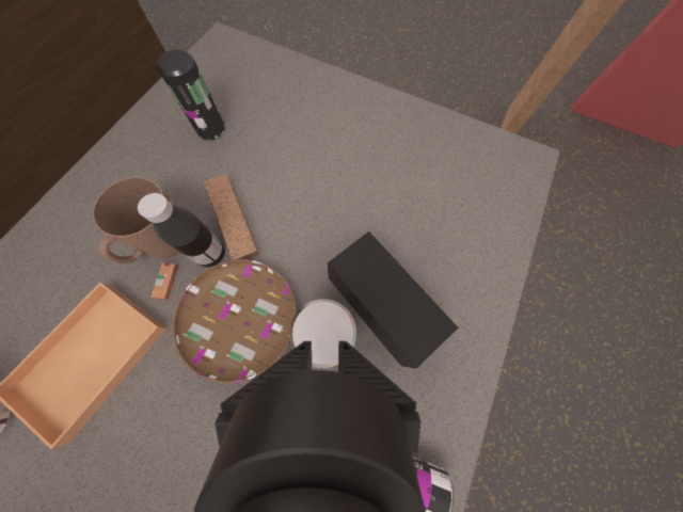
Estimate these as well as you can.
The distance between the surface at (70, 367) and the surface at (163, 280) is 0.16 m.
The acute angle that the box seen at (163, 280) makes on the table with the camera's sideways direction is 85 degrees.
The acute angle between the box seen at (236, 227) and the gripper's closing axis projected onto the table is 65 degrees.
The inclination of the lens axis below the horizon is 70 degrees.
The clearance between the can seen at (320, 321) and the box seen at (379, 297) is 0.02 m.
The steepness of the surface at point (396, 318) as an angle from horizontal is 0 degrees.
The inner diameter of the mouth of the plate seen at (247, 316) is 0.17 m.
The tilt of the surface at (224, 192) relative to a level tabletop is 0 degrees.
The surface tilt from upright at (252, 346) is 90 degrees.
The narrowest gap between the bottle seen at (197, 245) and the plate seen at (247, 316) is 0.01 m.
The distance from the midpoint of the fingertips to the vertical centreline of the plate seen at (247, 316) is 0.14 m.
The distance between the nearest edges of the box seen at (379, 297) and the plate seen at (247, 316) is 0.06 m.
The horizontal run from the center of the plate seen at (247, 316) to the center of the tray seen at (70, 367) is 0.21 m.
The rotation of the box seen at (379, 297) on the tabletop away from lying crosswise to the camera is 51 degrees.
